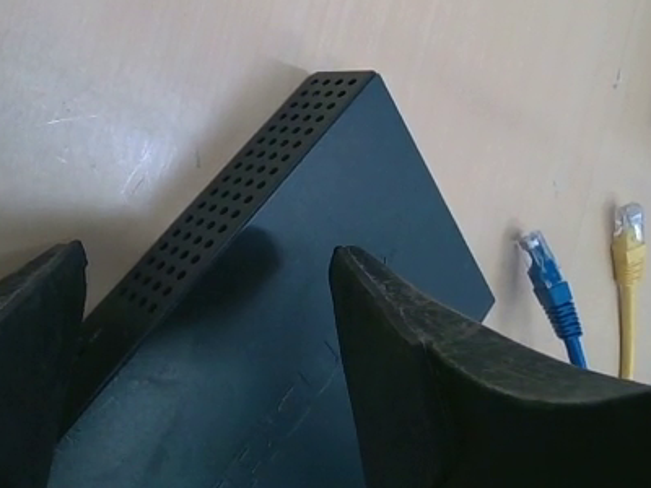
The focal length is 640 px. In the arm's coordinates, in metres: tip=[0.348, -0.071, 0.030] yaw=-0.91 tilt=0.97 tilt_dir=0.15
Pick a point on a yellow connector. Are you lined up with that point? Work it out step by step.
Yellow connector: at (629, 226)
Going straight down, the gripper lands at: (209, 257)
Error right in the image ≈ 0.267 m
Error up in the image ≈ -0.020 m, ignoring height (the point only appears above the landing spot because of the viewpoint)
Image right, in the arm's axes = (cos(yaw), sin(yaw)) = (cos(-0.91), sin(-0.91)) = (0.614, -0.790)
Image up, in the arm's axes = (-sin(yaw), cos(yaw)) = (0.790, 0.614)
Move = error right × image right + error up × image up = 0.267 × (0.614, -0.790) + (-0.020) × (0.790, 0.614) = (0.148, -0.223) m
New position = tip + move = (0.348, -0.071) + (0.148, -0.223) = (0.496, -0.294) m
Distance to move = √(0.148² + (-0.223)²) = 0.268 m
Lined up (within 0.02 m)? 0.268 ≥ 0.02, so no
